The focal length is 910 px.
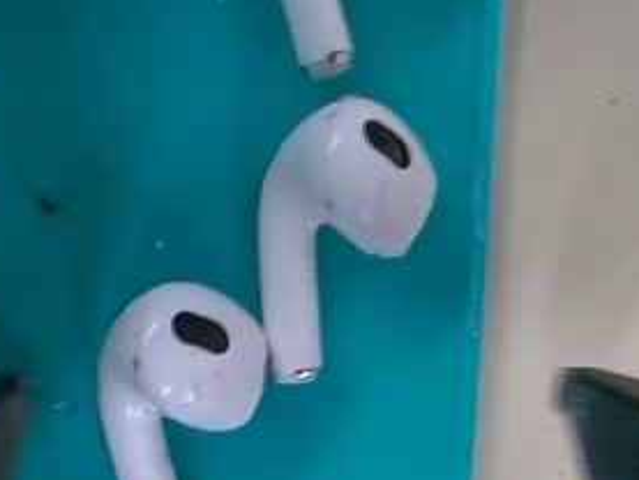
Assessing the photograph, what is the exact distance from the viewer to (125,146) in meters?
0.11

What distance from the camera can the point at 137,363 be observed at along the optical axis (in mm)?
103

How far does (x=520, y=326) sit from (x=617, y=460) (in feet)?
0.12

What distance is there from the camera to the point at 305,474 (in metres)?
0.12

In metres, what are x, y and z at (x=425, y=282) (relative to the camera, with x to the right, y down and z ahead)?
(0.014, 0.006, 0.120)

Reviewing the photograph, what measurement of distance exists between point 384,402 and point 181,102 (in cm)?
4.7

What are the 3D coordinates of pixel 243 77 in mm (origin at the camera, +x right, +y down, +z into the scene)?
(-10, -20, 114)

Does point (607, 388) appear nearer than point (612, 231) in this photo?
Yes

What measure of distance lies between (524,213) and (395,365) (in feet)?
0.09

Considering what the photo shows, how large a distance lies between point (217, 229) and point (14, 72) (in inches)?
1.22

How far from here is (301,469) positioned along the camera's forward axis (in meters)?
0.12

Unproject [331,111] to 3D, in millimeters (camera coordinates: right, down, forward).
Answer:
(1, -15, 108)

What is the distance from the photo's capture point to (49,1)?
11.1 cm

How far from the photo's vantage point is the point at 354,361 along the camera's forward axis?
0.388 ft

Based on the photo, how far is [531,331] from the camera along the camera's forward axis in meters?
0.12

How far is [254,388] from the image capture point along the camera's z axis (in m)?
0.11

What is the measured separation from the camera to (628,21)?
12.6 centimetres

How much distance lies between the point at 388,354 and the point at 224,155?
0.03m

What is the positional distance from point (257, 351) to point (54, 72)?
0.138ft
